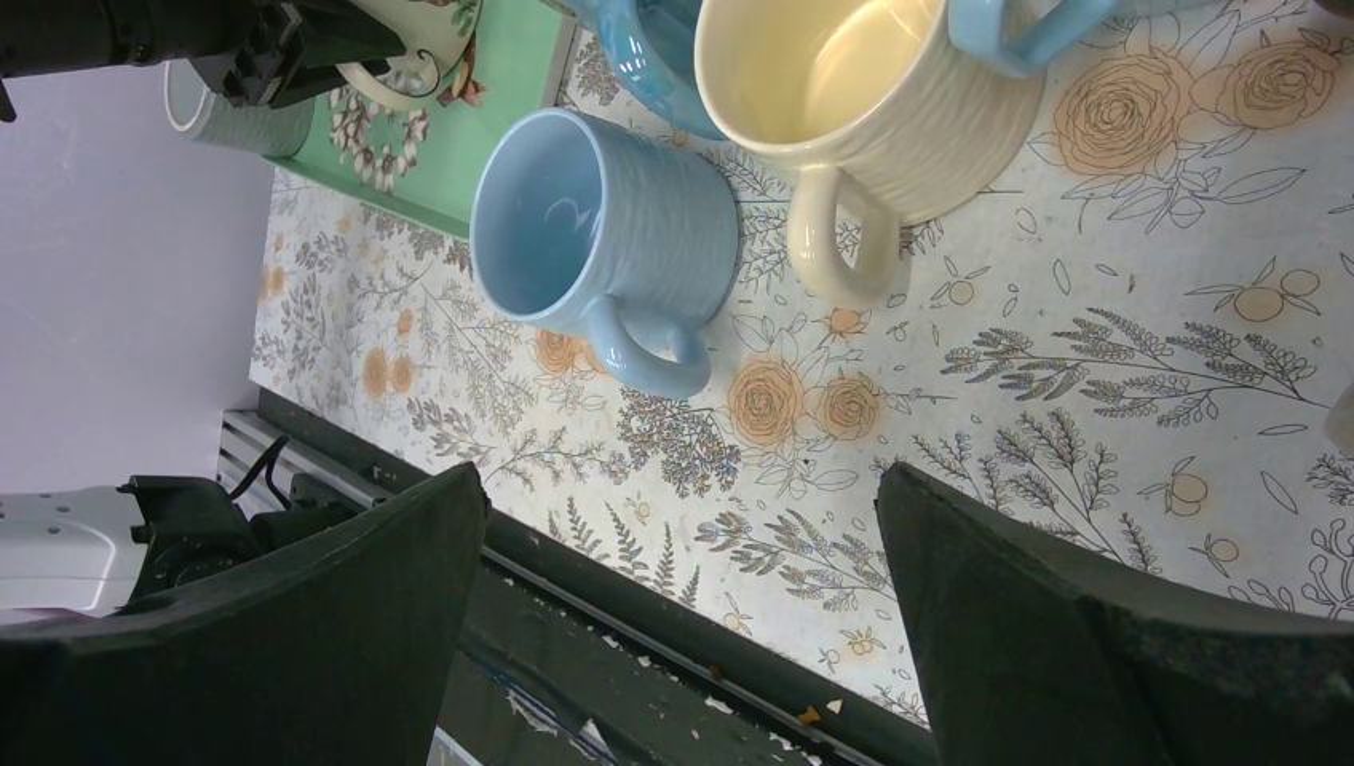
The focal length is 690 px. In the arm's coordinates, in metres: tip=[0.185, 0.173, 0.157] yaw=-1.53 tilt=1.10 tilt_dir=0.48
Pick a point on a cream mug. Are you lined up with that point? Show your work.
Cream mug: pixel (843, 91)
Going straight down, the gripper lands at: (936, 455)
Offset right in the picture ≈ -0.031 m
Offset up in the picture ≈ 0.153 m
Picture right, in the arm's axes = (cos(yaw), sin(yaw)) = (cos(-1.53), sin(-1.53)) = (0.041, -0.999)
Picture up, in the arm's axes = (-sin(yaw), cos(yaw)) = (0.999, 0.041)
Move = offset right * picture right + offset up * picture up = -0.031 * (0.041, -0.999) + 0.153 * (0.999, 0.041) = (0.152, 0.037) m
Target = tip + move = (0.185, 0.173) + (0.152, 0.037) = (0.337, 0.210) m
Distance to move = sqrt(0.152^2 + 0.037^2) = 0.156 m
Lined up (within 0.02 m)? 0.156 >= 0.02, so no
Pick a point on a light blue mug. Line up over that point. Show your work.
Light blue mug: pixel (604, 216)
Going straight down, the gripper lands at: (936, 455)
Offset right in the picture ≈ -0.093 m
Offset up in the picture ≈ 0.093 m
Picture right, in the arm's axes = (cos(yaw), sin(yaw)) = (cos(-1.53), sin(-1.53)) = (0.041, -0.999)
Picture up, in the arm's axes = (-sin(yaw), cos(yaw)) = (0.999, 0.041)
Move = offset right * picture right + offset up * picture up = -0.093 * (0.041, -0.999) + 0.093 * (0.999, 0.041) = (0.089, 0.097) m
Target = tip + move = (0.185, 0.173) + (0.089, 0.097) = (0.274, 0.270) m
Distance to move = sqrt(0.089^2 + 0.097^2) = 0.132 m
Lined up before moving (within 0.02 m)? 0.132 >= 0.02, so no
